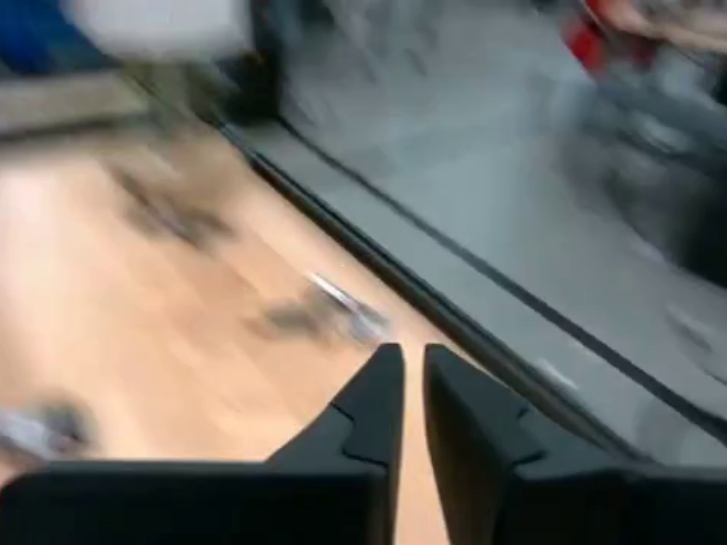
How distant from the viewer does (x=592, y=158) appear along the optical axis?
91.36 inches

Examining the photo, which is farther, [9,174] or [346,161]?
[346,161]

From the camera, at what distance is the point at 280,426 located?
339mm

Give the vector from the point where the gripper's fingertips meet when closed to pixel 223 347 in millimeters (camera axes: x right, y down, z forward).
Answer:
(-120, 39, 273)

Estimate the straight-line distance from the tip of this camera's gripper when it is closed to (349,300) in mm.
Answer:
328

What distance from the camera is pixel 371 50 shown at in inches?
125.64

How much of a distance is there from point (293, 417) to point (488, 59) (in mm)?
3550

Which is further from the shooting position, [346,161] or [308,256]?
[346,161]

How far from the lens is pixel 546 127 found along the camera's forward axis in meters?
2.712

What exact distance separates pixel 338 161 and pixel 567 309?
3.759 ft

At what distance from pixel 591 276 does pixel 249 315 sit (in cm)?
168.5

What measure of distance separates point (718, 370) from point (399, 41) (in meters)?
2.793

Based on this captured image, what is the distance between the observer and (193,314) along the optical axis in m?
0.404

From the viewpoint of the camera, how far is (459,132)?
2.541 meters

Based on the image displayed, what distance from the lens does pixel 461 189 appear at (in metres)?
2.128

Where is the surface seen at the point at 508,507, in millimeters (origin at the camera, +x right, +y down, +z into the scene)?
(18, 29, 60)

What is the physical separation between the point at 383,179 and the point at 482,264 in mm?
592

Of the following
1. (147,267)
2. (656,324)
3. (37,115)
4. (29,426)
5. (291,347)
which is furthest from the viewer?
(656,324)

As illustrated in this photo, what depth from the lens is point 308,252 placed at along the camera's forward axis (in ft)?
1.572

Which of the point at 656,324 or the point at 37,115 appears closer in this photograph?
the point at 37,115

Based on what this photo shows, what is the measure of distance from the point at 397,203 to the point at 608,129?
3.601ft

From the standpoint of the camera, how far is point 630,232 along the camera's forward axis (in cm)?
207.0

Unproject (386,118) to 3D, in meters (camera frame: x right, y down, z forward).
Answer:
(0.121, -0.794, 2.544)

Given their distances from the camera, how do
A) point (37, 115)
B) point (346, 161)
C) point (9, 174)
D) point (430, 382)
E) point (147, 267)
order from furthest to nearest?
point (346, 161), point (37, 115), point (9, 174), point (147, 267), point (430, 382)

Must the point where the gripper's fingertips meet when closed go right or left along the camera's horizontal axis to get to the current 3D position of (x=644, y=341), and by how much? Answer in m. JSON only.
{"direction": "right", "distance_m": 0.910}

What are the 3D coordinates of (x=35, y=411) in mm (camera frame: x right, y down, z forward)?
(-216, 91, 324)

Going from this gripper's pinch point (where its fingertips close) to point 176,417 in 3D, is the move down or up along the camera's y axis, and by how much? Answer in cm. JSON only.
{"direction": "down", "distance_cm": 7.9}
